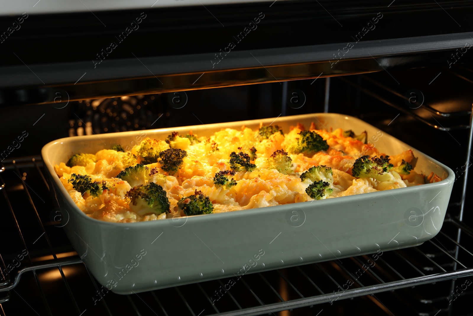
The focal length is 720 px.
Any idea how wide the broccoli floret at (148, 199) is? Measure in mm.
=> Roughly 33mm.
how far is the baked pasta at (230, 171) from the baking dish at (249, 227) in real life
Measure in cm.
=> Roughly 8.7cm in a straight line.
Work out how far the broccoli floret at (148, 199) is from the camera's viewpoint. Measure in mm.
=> 546mm or so.
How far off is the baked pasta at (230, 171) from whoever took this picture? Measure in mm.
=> Maybe 616mm.
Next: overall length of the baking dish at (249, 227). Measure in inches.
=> 11.6in, roughly.
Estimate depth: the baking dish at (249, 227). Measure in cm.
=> Close to 53.9cm.
